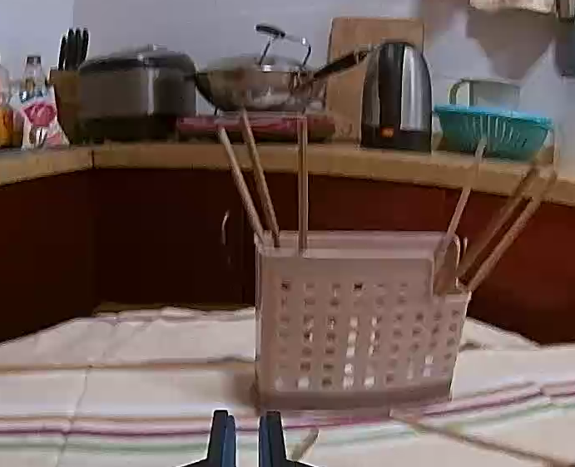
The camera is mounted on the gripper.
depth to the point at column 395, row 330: 411 millimetres.
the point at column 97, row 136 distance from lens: 1172 millimetres.
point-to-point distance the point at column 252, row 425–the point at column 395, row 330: 142 millimetres.
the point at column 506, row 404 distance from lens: 435 millimetres.
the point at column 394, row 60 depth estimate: 939 millimetres.
